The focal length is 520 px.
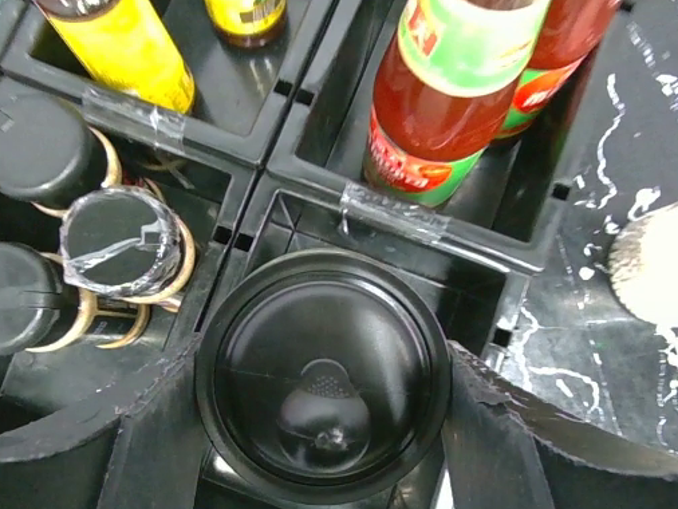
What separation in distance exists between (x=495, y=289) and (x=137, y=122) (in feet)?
0.54

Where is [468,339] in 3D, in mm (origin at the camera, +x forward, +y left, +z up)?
(237, -59, -39)

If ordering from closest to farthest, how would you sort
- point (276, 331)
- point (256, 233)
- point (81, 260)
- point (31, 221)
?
point (276, 331) → point (81, 260) → point (256, 233) → point (31, 221)

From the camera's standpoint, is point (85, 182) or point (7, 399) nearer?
point (85, 182)

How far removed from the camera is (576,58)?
0.21 meters

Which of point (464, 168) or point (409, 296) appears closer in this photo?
point (409, 296)

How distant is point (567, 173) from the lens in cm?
21.4

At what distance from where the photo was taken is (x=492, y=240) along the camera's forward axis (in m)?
0.21

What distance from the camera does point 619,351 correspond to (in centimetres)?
28.4

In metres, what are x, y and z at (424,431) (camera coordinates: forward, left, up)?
(0.124, -0.020, -0.043)

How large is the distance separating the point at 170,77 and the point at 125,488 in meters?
0.22

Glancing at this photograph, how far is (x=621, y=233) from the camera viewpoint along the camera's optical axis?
0.29 m

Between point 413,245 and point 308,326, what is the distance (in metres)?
0.11

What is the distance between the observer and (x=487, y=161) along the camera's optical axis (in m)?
0.30

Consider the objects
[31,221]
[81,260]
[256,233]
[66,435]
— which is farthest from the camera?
[31,221]

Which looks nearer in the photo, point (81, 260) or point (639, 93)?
point (81, 260)

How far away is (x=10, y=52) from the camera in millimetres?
222

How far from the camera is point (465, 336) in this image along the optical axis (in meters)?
0.24

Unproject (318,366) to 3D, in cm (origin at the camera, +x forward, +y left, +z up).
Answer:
(12.0, 0.5, -2.6)

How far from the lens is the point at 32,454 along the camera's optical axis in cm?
6.2

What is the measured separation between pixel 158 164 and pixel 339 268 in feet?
0.52

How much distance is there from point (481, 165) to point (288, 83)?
0.13 meters

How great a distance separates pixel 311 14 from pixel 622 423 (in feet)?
0.85
